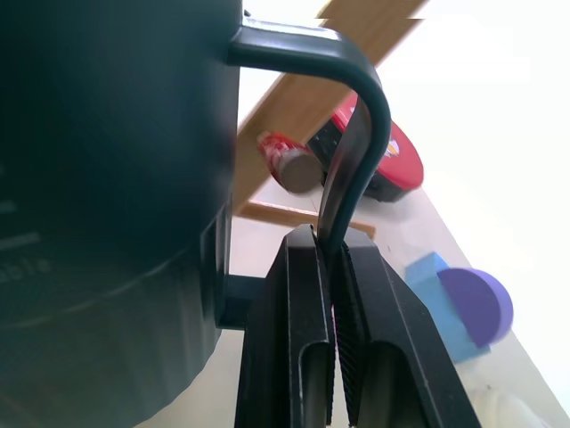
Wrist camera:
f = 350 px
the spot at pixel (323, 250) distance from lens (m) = 0.08
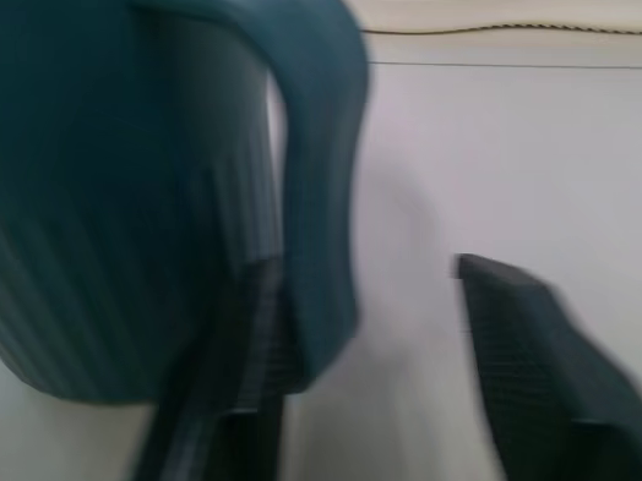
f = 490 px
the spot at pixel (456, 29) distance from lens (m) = 0.32
